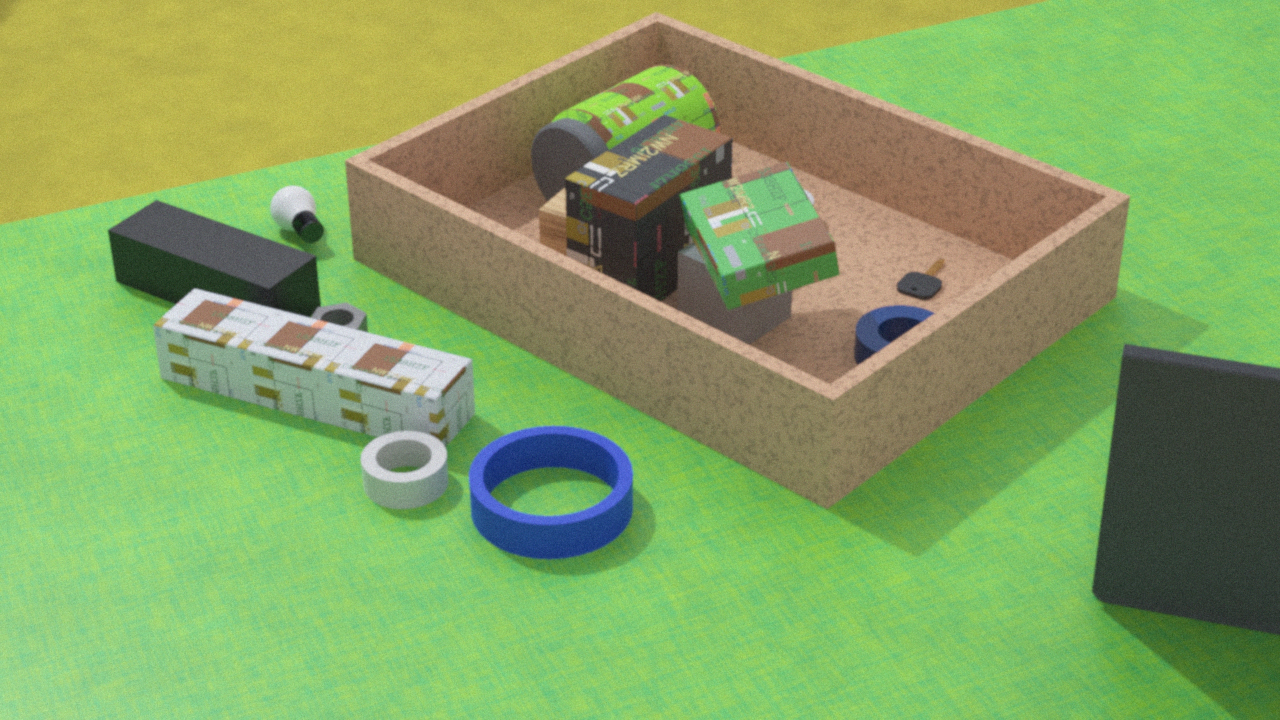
As the crow flies, the key @ (921, 283) to the box @ (642, 202) is 0.20m.
The spot at (697, 247) sits 1.36m from the camera.
The depth at the key @ (921, 283) is 1.42m.
